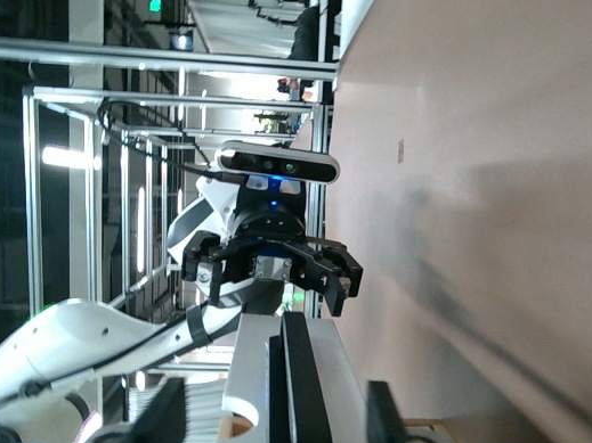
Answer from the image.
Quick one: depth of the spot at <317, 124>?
About 1.858 m from the camera.
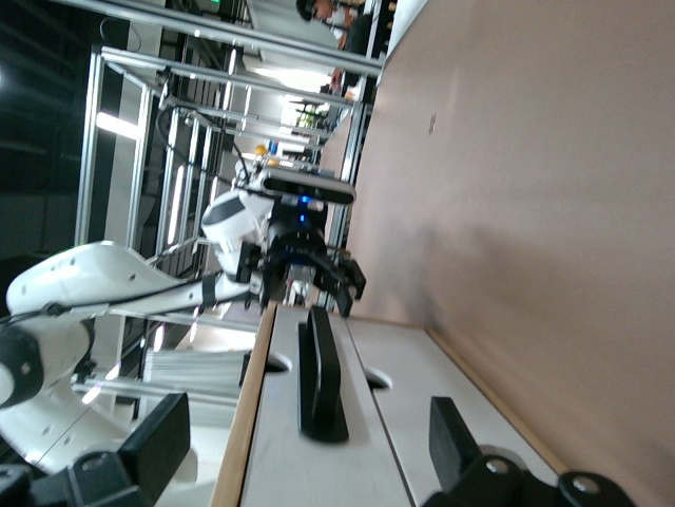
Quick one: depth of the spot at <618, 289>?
About 0.240 m from the camera.
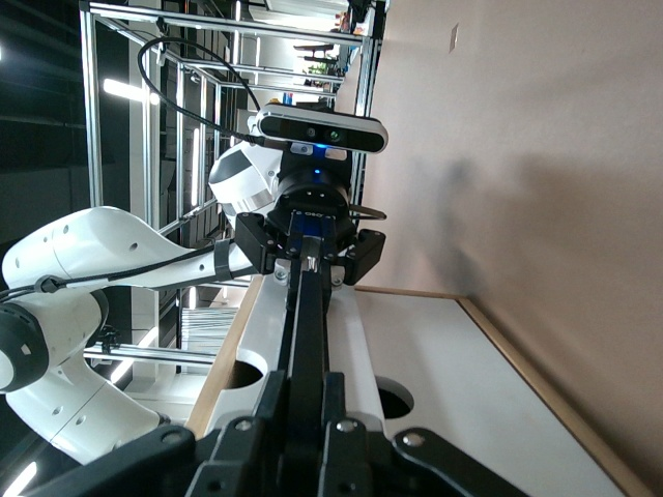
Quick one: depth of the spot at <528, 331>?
About 0.287 m from the camera.
